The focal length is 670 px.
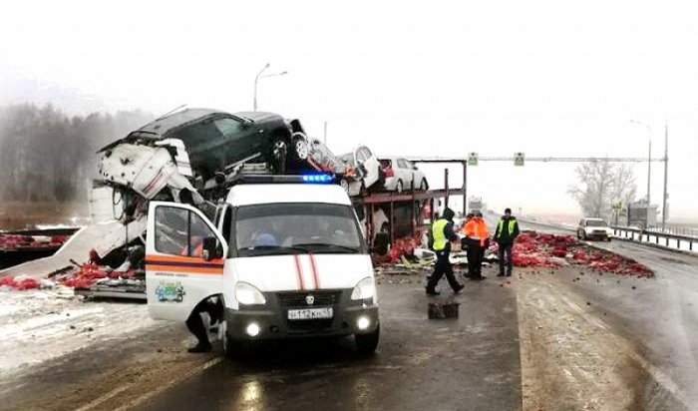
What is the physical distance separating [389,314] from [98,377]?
16.8 ft

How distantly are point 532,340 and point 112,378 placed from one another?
5064 millimetres

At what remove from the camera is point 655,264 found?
2180cm

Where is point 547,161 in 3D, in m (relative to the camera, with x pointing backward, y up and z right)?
(-66.00, 4.38, 19.65)

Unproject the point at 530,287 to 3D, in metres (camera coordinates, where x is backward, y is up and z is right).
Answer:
(-14.23, -1.75, 3.87)

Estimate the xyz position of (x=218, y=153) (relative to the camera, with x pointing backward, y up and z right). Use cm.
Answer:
(-1480, 116, -288)

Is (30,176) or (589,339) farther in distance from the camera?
(30,176)

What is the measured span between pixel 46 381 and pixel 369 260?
365 centimetres

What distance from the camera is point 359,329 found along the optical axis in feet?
24.0

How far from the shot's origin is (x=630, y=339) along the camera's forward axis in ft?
28.7

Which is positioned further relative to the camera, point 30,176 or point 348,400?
point 30,176

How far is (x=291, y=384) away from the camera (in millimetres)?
6516

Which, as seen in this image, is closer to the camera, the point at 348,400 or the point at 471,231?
the point at 348,400

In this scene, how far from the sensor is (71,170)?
35.8 m

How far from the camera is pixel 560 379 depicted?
656 centimetres

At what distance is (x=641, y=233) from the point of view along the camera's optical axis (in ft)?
127

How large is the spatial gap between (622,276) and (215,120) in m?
10.9

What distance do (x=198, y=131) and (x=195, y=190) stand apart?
167cm

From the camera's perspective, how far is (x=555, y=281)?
15.6m

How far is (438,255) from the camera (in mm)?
12984

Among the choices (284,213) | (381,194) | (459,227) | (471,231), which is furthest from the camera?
(459,227)

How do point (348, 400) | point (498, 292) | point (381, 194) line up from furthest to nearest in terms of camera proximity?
point (381, 194), point (498, 292), point (348, 400)

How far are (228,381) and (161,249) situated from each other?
193 cm
